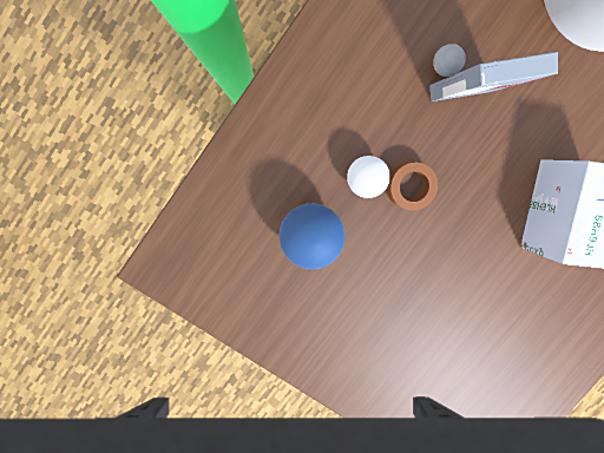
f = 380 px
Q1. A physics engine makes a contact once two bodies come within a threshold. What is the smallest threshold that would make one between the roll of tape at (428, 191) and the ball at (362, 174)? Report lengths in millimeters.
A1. 5

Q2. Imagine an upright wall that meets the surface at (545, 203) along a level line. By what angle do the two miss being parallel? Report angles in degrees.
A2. 0

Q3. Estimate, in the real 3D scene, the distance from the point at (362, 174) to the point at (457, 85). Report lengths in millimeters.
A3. 114

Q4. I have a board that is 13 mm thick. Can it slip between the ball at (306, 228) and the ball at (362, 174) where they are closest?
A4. Yes

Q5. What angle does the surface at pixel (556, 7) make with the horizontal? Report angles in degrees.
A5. 79

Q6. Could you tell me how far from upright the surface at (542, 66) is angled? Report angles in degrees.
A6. 90

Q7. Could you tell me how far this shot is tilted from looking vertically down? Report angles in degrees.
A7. 12

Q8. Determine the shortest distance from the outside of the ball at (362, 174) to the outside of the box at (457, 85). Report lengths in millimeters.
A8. 83

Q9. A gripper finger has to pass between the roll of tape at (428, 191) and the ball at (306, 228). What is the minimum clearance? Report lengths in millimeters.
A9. 62

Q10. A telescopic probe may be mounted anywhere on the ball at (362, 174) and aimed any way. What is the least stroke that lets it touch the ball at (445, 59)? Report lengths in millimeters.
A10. 104

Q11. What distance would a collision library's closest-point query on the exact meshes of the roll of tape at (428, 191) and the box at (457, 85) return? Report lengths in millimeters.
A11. 65

